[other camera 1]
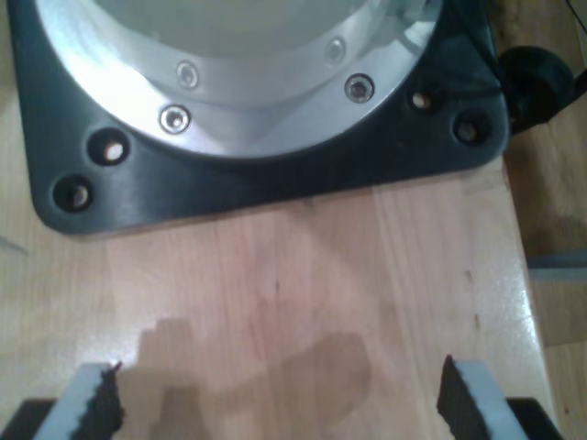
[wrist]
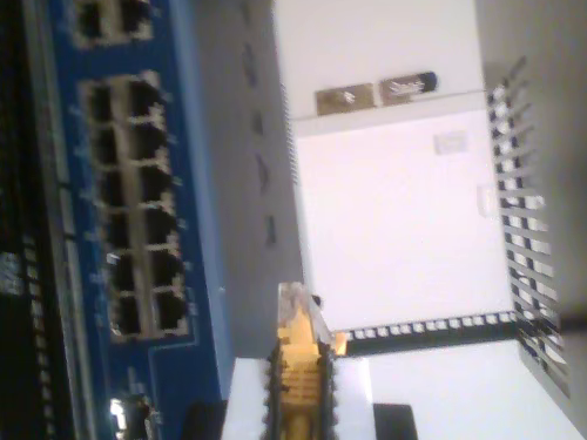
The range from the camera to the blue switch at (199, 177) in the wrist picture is 23 cm.
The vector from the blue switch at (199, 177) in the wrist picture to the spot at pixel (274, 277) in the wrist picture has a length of 12 cm.
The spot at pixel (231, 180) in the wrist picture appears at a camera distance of 28 cm.
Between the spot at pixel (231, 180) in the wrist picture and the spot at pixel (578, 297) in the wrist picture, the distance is 23 cm.
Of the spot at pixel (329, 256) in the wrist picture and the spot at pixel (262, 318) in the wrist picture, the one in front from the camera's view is the spot at pixel (262, 318) in the wrist picture.
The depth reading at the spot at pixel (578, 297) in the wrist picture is 41 cm.
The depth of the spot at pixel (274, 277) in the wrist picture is 34 cm.
